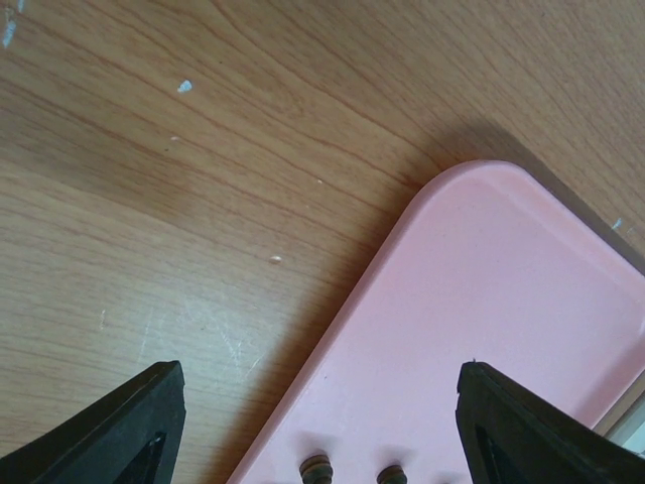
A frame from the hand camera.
Prompt: sideways offset the pink tray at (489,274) vs gripper
(in centimeters)
Response: right by 7.6

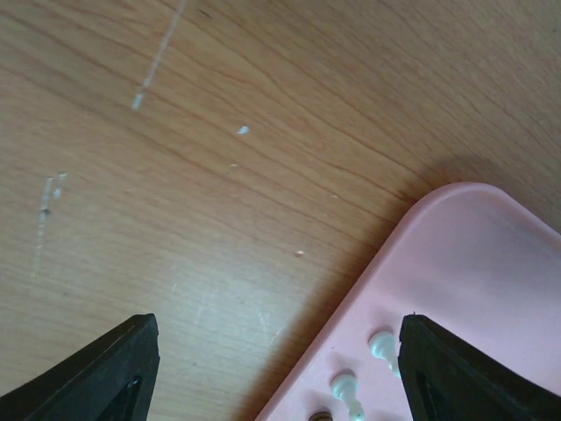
Prompt: sideways offset the white pawn at (344,385) vs gripper
(in centimeters)
Response: right by 3.6

